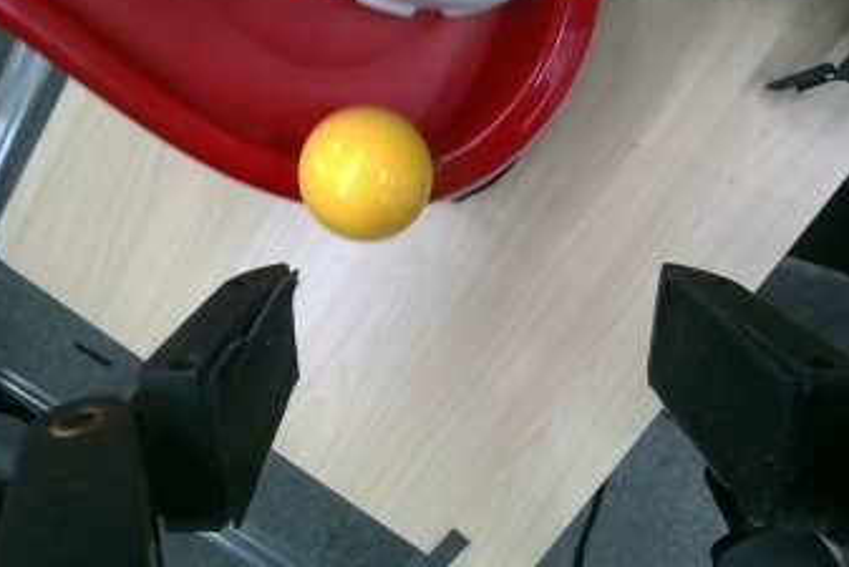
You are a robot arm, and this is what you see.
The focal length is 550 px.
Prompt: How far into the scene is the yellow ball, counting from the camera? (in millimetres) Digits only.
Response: 116

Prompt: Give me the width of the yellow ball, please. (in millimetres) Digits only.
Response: 30

